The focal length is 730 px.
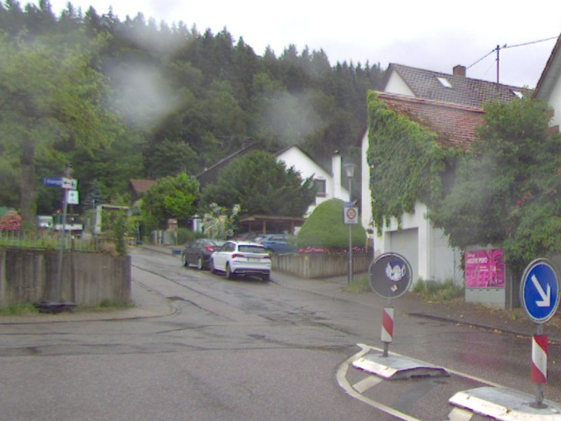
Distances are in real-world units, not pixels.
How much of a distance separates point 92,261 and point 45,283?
1.56 metres

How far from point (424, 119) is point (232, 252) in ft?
31.7

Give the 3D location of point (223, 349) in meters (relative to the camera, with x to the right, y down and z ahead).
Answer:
(-0.83, 2.04, 11.56)

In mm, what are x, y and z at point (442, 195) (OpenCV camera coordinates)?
(4831, -477, 21705)

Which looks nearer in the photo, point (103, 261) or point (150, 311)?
point (150, 311)

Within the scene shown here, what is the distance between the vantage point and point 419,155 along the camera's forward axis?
24.0 metres

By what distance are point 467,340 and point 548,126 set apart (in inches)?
584

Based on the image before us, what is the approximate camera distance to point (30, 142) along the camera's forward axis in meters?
23.9

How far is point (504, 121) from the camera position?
1918cm

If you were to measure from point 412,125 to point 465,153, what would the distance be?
6.95 ft

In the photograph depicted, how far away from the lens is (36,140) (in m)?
22.9

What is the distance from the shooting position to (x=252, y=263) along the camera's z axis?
3100 cm

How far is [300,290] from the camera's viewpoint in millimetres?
27229

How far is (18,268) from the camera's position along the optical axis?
1750cm

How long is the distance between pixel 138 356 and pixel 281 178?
42.3 metres

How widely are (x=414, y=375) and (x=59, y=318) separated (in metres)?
8.44

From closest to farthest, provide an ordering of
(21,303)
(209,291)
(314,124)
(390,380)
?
(390,380) → (21,303) → (209,291) → (314,124)

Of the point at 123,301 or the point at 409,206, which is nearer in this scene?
the point at 123,301

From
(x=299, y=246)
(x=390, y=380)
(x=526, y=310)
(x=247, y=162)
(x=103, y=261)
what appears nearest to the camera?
(x=526, y=310)

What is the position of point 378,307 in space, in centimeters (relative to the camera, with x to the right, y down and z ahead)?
(143, 137, 1074)

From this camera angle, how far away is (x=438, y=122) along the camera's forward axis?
2640cm

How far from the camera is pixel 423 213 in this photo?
21.8 m

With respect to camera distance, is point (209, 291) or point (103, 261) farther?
point (209, 291)
